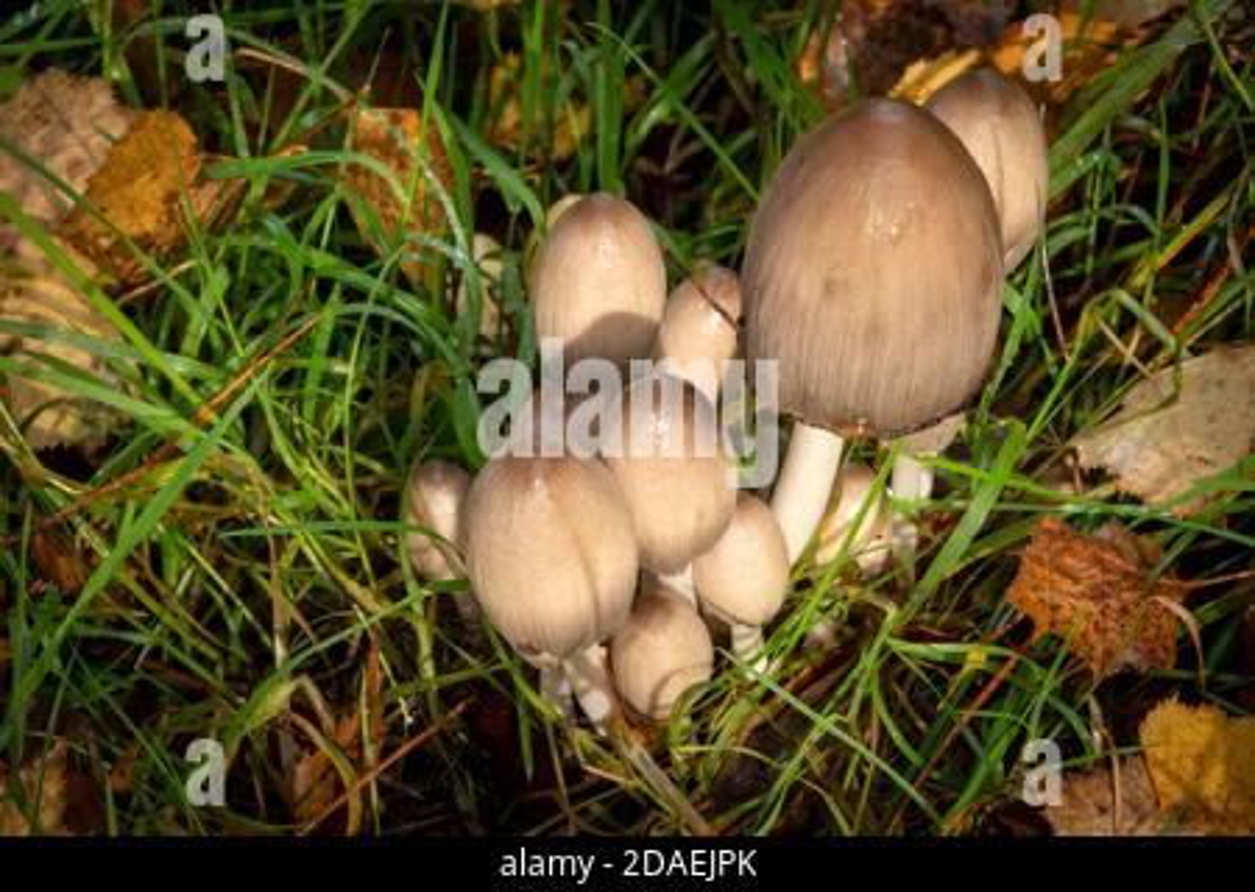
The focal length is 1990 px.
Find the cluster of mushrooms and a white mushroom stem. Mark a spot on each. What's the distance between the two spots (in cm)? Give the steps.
Cluster of mushrooms: at (838, 349), depth: about 38.9 cm
White mushroom stem: at (804, 483), depth: about 45.5 cm
Difference across the image: about 2.7 cm
Depth difference = 45.5 - 38.9 = 6.6 cm
Distance = sqrt(difference across the image^2 + depth difference^2) = sqrt(2.7^2 + 6.6^2) = 7.1 cm
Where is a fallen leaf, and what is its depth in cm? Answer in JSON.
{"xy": [1097, 600], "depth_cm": 45.3}
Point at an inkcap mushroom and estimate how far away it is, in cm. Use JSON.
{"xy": [871, 288], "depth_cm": 38.2}
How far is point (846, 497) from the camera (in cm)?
47.2
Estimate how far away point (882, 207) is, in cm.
37.9
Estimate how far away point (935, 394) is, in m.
0.395
